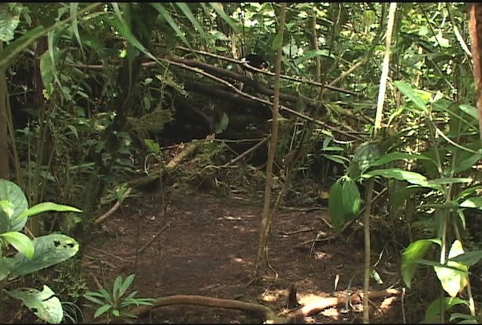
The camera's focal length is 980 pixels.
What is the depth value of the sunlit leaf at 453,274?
2.9 m from the camera.

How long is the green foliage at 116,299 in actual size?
Probably 0.2 m.

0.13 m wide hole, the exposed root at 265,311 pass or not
Yep.

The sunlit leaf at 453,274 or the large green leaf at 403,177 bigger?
The large green leaf is bigger in reality.

